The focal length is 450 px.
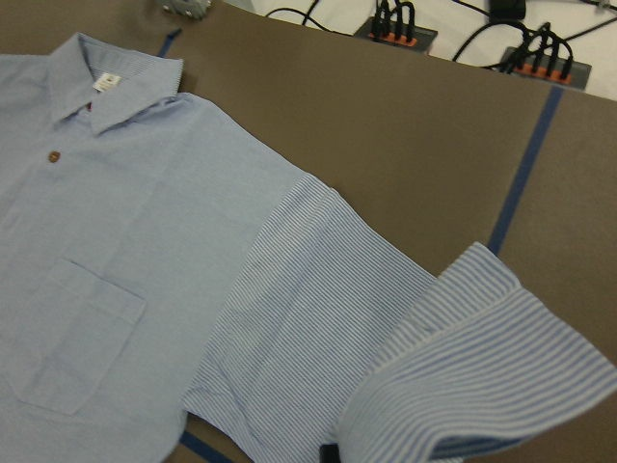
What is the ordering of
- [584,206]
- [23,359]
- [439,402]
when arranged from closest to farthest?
[439,402] → [584,206] → [23,359]

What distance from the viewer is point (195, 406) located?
35.3cm

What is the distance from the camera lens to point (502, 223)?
35.8cm

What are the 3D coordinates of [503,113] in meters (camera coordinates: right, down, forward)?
(0.171, -0.103, 0.393)

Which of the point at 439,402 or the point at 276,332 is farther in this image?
the point at 276,332

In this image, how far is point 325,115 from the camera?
16.99 inches

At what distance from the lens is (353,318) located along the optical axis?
0.354 meters

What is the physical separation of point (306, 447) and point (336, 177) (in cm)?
22.4

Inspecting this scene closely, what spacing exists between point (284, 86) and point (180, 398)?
0.308 metres

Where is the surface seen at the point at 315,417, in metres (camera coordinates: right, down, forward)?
(0.004, 0.139, 0.332)

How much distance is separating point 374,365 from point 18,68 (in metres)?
0.575

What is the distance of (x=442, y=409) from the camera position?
182mm

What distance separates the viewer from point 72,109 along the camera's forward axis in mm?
492

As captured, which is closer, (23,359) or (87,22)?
(23,359)

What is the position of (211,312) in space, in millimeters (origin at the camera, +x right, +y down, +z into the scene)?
(-82, 68, 372)

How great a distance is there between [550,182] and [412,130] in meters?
0.123

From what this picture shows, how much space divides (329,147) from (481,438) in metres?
0.294

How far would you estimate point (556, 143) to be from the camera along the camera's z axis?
0.373m

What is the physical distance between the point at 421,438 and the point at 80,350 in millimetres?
328

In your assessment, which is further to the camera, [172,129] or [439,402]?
[172,129]

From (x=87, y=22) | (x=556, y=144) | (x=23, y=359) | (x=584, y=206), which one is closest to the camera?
(x=584, y=206)

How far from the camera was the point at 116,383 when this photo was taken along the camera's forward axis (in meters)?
0.371

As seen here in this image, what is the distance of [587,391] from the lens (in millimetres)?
181
